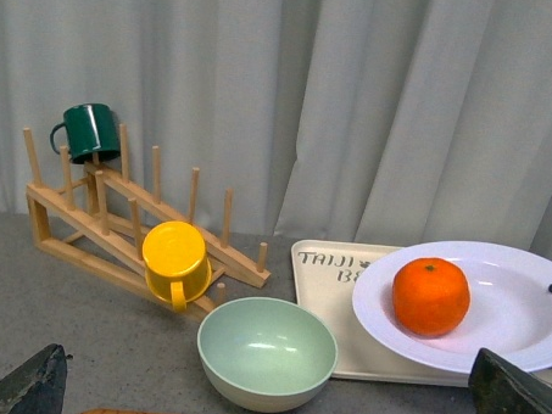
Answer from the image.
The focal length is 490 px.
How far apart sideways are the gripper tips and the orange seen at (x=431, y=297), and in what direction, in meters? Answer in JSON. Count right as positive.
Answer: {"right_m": 0.205}
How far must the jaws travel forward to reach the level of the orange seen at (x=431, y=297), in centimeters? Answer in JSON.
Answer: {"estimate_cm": 33.1}
